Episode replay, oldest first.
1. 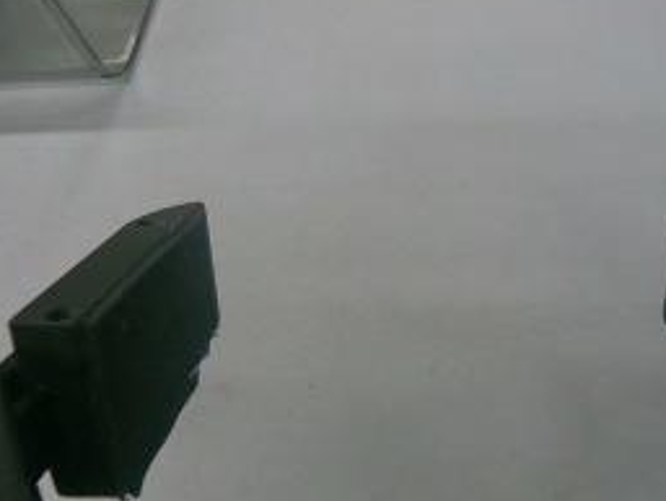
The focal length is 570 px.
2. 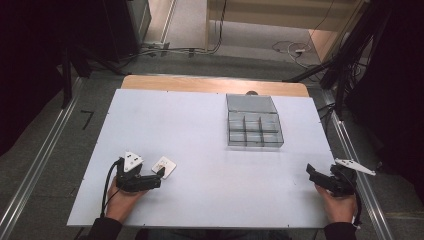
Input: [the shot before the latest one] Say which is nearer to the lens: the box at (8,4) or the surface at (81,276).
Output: The surface at (81,276).
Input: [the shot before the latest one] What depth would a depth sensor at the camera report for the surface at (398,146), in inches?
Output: ~6.4 inches.
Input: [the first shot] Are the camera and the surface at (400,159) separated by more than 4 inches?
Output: Yep.
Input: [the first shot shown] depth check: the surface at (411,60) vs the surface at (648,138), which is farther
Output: The surface at (411,60).
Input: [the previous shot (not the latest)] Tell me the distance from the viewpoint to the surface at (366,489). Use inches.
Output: ~4.7 inches.
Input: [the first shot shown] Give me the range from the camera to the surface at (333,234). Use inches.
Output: ~6.0 inches.
